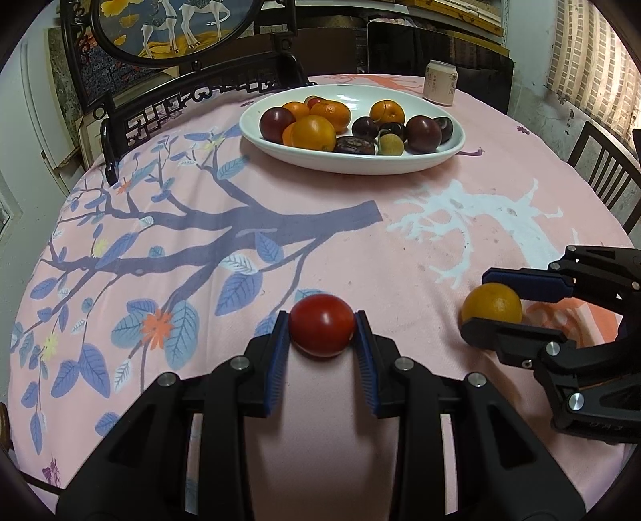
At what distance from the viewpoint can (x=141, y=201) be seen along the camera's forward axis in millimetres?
209

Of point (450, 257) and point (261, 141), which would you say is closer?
point (450, 257)

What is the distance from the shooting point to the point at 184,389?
65mm

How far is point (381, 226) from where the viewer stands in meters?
0.172

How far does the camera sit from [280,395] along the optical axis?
0.105 meters

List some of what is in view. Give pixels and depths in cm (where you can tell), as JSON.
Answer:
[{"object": "pale drink can", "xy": [440, 81], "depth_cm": 34.0}, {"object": "white oval plate", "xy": [360, 166], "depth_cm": 17.3}, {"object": "round red fruit", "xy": [321, 330], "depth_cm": 10.2}, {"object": "wooden chair", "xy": [601, 168]}]

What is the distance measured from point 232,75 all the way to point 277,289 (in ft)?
1.339

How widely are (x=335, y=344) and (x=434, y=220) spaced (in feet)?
0.417

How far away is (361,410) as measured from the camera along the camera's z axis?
3.92 inches

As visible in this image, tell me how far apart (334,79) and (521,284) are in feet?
1.848

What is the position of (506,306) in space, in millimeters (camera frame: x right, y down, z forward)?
(96, 27, 99)

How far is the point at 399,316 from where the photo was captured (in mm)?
130

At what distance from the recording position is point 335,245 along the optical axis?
0.532 ft

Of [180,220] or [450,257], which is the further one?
[180,220]

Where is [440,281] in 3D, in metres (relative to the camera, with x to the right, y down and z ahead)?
(0.076, 0.017, 0.142)

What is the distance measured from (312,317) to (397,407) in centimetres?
5.3

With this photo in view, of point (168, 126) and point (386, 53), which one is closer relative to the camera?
point (168, 126)

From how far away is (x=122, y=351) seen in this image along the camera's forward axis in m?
0.113
